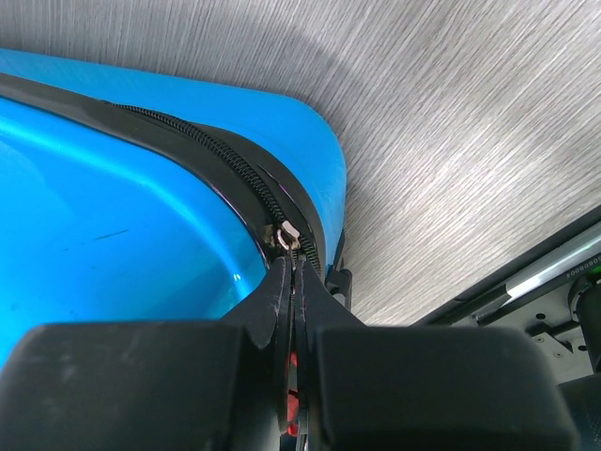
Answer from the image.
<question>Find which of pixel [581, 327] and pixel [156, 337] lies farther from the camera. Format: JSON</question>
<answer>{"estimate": "pixel [581, 327]"}</answer>
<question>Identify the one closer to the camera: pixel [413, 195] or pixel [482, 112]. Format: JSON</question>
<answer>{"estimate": "pixel [482, 112]"}</answer>
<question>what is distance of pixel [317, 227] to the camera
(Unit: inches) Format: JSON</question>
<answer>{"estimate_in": 6.5}</answer>
